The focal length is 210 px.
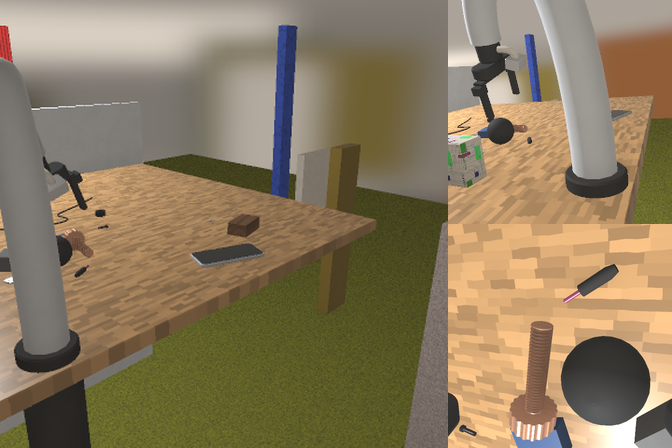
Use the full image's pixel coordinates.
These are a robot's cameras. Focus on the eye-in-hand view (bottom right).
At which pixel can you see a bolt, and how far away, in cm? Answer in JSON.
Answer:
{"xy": [533, 410], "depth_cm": 20.8}

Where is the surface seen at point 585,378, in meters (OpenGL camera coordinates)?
(0.016, -0.028, -0.139)

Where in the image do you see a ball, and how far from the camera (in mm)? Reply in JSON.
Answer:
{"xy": [605, 381], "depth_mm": 134}

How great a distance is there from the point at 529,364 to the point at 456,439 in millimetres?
237

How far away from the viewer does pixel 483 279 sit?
219 mm

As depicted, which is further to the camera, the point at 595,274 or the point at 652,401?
the point at 652,401

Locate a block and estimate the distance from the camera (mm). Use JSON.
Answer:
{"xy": [549, 442], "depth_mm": 230}

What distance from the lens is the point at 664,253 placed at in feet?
0.50

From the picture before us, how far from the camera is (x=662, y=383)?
0.18 metres

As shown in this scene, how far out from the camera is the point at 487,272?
215 millimetres

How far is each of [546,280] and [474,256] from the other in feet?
0.27

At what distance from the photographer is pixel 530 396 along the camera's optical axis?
7.99 inches

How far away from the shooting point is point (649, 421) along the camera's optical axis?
0.600 ft

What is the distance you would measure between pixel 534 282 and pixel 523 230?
0.147ft

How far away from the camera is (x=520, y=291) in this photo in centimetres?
20.8

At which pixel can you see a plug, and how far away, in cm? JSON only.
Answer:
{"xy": [594, 282], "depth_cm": 16.8}

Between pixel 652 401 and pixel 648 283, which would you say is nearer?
pixel 648 283

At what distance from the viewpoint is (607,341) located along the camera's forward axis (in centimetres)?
15.1

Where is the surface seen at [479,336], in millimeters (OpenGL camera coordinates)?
(-93, -1, -247)

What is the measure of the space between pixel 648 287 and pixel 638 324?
0.03 m

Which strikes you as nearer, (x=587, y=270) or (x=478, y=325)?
(x=587, y=270)
